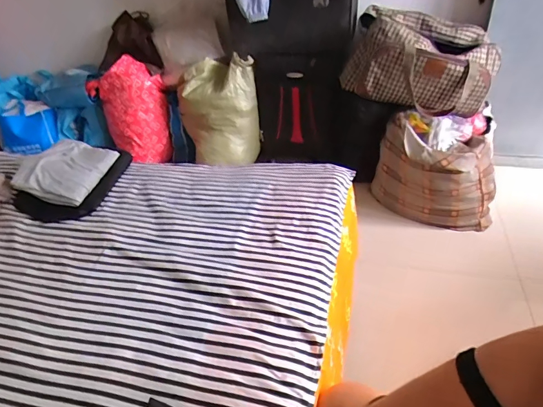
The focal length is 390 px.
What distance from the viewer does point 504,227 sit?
1569 mm

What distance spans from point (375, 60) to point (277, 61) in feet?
1.245

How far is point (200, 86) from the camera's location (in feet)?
5.298

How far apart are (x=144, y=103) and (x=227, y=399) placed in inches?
55.79

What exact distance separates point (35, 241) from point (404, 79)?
1.219 meters

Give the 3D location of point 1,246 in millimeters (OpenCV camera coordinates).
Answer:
(-610, 97, 883)

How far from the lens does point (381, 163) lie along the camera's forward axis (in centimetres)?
156.8

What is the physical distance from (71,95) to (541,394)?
1982mm

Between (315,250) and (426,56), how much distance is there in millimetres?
896

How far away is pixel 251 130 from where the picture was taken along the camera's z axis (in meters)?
1.703

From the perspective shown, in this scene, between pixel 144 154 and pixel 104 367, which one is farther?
pixel 144 154

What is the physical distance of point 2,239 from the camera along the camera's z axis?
900 mm

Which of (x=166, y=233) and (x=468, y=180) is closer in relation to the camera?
(x=166, y=233)

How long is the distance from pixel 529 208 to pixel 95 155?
1.634 m

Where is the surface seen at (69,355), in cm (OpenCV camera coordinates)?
(-34.3, 25.8, 66.4)

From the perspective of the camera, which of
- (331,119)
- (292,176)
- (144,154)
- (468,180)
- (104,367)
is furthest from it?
(144,154)

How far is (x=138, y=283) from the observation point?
30.35 inches

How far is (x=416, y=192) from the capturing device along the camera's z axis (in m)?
1.445

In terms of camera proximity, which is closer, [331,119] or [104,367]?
[104,367]

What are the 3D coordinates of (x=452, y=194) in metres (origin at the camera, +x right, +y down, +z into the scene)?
(0.638, -0.033, 1.380)

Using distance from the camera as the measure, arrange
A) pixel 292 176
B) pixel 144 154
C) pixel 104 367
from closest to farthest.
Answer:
pixel 104 367 < pixel 292 176 < pixel 144 154

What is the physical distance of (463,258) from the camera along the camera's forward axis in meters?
1.476

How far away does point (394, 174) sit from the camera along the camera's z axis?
1.499 meters
